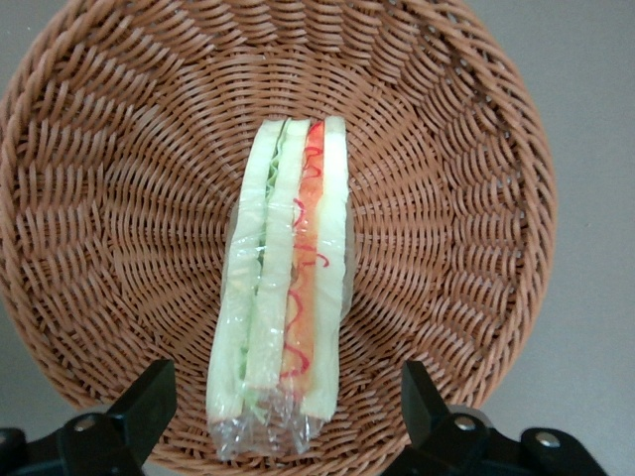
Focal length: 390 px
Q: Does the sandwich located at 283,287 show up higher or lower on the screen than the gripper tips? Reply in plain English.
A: In the image, the sandwich located at 283,287 appears higher than the gripper tips.
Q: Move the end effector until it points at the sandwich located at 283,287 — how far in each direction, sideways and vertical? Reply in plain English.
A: Needs 3 mm to the left and 36 mm up to point at the sandwich located at 283,287.
